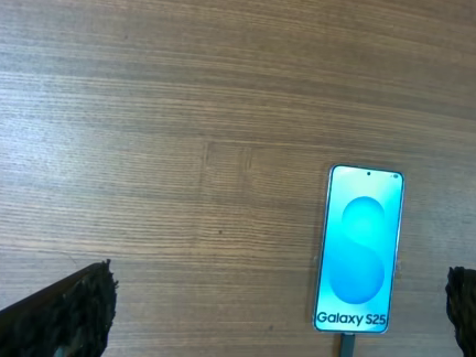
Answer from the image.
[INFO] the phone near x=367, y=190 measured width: 6.7cm
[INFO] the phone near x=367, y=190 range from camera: 31.7cm
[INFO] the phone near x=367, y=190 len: 14.4cm
